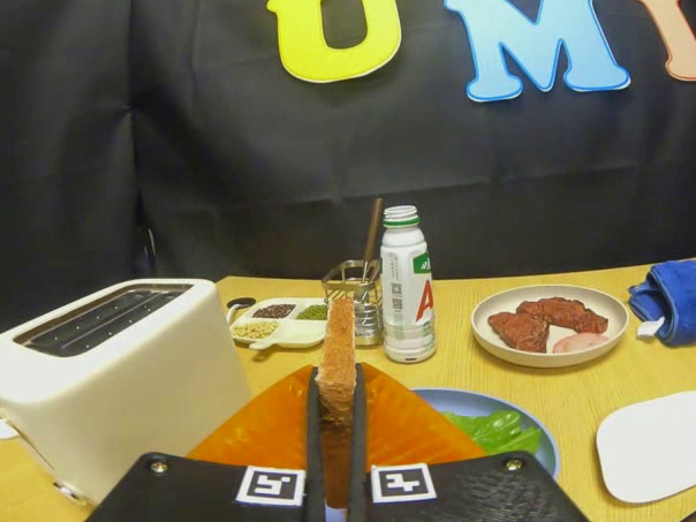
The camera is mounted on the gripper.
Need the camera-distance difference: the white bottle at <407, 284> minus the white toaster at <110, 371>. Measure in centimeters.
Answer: 23.0
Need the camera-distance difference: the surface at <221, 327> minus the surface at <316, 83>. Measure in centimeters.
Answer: -38.1
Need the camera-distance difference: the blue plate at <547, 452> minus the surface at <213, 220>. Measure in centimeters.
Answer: -59.7
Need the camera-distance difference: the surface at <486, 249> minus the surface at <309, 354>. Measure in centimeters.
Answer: 20.7
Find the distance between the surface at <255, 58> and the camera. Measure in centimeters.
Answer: 67.8
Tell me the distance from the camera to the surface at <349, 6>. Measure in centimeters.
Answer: 60.1
